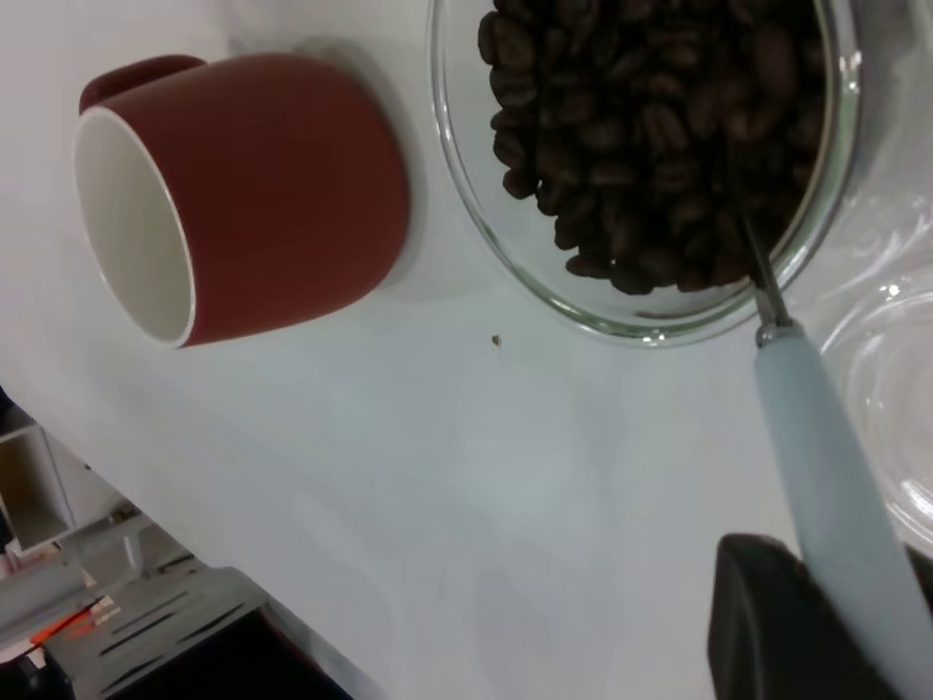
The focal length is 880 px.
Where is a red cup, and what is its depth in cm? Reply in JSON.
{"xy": [241, 181], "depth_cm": 26.8}
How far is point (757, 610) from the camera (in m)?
0.101
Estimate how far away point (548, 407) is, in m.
0.306
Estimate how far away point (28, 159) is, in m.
0.587
